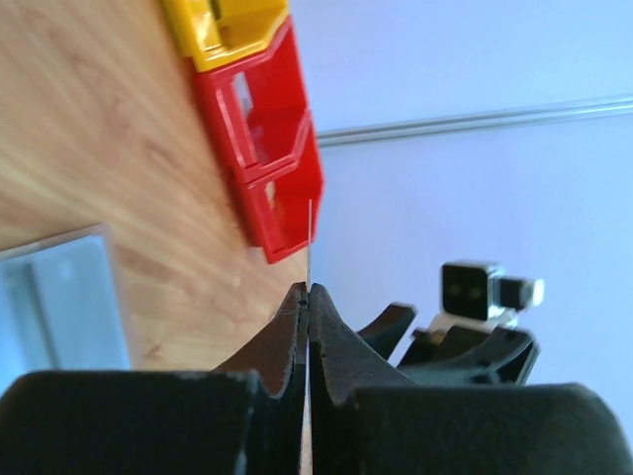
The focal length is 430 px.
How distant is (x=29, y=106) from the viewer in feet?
0.759

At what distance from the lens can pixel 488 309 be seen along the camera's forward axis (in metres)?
0.304

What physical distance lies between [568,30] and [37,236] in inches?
31.61

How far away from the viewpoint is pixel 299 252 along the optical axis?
78.6 cm

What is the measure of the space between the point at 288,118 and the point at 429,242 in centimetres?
43.7

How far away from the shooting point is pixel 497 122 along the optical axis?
35.70 inches

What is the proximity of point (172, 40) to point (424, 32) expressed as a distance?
18.17 inches

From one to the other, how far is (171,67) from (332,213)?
583mm

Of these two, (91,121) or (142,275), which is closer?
(91,121)

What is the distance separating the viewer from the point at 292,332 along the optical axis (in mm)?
98

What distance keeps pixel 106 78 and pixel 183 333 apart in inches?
8.32

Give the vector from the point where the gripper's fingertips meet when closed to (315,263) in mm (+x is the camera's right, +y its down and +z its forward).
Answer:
(0, 36, 749)

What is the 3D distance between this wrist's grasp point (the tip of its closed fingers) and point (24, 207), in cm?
17.3

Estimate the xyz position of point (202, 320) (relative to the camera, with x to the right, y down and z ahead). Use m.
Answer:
(-0.110, 0.079, 0.408)

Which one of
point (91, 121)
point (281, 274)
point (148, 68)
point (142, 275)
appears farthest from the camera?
point (281, 274)

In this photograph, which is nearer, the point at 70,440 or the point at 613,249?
the point at 70,440

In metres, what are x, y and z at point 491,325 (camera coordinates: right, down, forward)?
(0.124, 0.062, 0.304)

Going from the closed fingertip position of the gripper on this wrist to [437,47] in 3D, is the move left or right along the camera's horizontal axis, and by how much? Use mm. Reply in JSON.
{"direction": "right", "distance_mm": 209}

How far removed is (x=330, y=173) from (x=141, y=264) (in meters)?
0.689

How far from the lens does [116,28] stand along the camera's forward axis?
31.0 cm

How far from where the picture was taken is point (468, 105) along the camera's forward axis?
2.879 ft

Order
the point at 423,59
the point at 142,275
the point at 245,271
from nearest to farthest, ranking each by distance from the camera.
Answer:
the point at 142,275, the point at 245,271, the point at 423,59

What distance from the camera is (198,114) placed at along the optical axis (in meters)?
0.427

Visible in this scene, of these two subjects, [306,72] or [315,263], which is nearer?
[306,72]

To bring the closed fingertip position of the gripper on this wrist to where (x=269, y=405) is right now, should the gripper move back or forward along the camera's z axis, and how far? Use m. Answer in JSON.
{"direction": "back", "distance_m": 0.108}

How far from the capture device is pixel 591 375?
0.725 m

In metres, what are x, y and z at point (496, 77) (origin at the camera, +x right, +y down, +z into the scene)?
(0.333, -0.297, 0.797)
